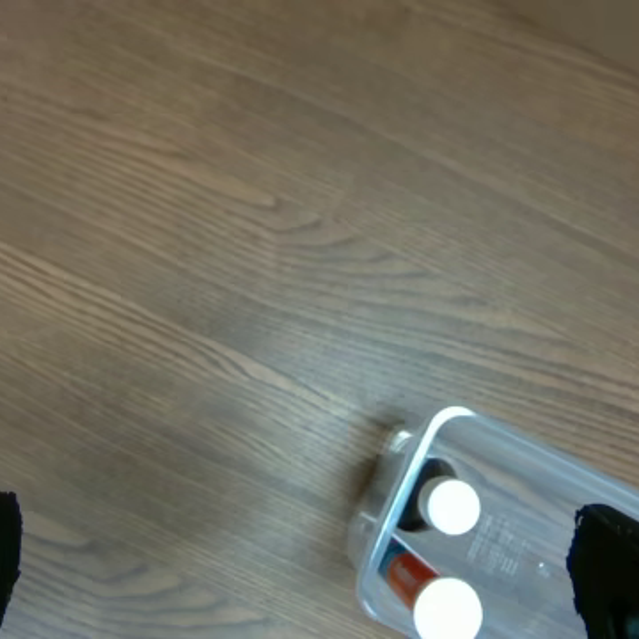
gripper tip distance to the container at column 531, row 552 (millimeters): 409
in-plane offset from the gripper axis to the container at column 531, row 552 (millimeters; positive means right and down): (180, 277)
